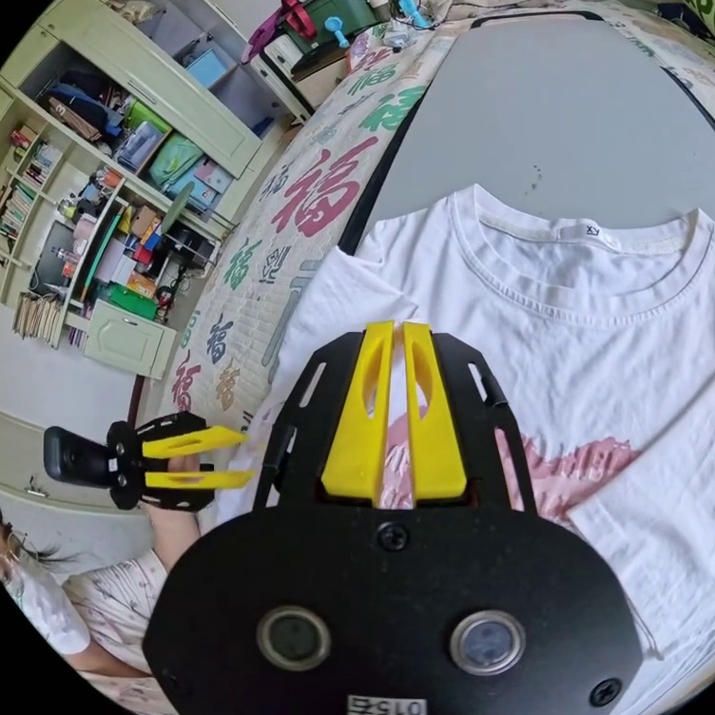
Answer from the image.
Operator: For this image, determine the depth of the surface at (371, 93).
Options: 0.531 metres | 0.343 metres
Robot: 0.531 metres
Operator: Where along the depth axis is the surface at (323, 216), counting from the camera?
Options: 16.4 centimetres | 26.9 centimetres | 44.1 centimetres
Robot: 44.1 centimetres
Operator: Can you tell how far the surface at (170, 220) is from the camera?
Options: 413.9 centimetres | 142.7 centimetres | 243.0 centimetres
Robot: 142.7 centimetres
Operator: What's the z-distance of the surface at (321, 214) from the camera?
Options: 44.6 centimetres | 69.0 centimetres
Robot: 44.6 centimetres
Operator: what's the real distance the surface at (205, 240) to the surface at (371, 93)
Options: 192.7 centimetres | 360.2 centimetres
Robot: 192.7 centimetres
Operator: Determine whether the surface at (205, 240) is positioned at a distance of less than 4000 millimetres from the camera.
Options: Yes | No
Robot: Yes
